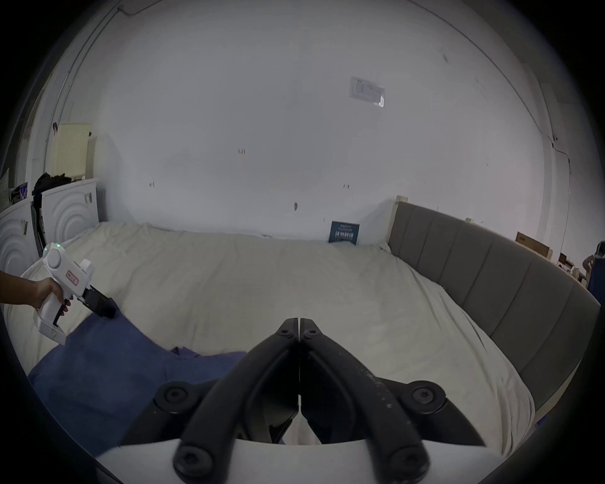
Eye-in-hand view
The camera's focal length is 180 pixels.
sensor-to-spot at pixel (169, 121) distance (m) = 0.75
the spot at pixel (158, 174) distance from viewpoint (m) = 0.86
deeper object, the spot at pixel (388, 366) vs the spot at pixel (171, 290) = spot at pixel (171, 290)
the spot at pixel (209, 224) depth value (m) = 1.00
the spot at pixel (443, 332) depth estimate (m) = 0.35
